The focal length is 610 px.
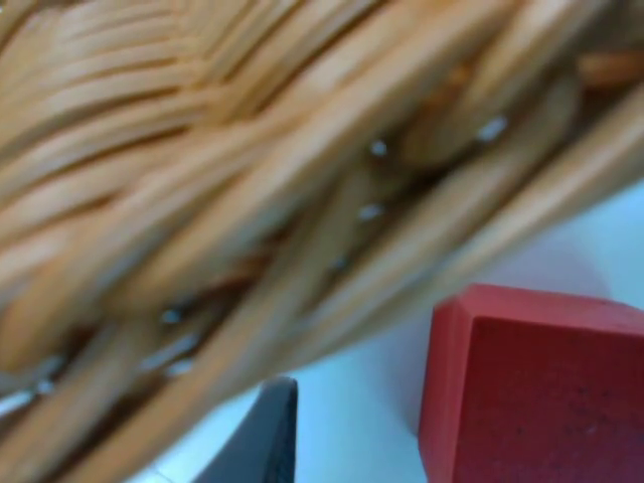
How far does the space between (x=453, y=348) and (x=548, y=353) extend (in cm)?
2.1

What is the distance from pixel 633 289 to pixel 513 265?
3.3cm

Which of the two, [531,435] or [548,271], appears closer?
[531,435]

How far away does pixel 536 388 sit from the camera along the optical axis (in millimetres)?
122

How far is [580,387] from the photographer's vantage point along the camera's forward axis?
0.122 meters

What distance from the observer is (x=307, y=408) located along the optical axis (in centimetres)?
17.5

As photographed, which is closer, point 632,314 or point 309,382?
point 632,314

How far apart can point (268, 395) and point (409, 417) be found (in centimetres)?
7.9

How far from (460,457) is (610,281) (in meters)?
0.075

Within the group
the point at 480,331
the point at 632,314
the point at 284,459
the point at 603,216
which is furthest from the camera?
the point at 603,216

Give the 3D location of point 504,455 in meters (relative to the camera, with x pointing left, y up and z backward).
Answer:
(-0.037, -0.039, -0.124)

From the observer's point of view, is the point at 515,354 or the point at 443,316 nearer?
the point at 515,354

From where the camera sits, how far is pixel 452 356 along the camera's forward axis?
0.136 m

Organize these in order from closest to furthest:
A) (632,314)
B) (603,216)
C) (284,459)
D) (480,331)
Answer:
(284,459), (480,331), (632,314), (603,216)

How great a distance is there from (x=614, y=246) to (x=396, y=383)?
7.0 cm

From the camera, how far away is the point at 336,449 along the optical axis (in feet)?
0.579

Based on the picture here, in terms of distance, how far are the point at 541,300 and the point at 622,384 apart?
0.108 feet

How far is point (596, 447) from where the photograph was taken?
0.406 feet

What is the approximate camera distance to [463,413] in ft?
0.403

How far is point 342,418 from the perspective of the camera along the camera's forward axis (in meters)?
0.175

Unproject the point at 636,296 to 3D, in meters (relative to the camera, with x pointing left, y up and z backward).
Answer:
(-0.086, -0.010, -0.169)

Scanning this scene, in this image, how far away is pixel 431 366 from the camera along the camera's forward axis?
0.163 metres

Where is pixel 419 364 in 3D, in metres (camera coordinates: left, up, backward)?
(-0.028, -0.030, -0.173)
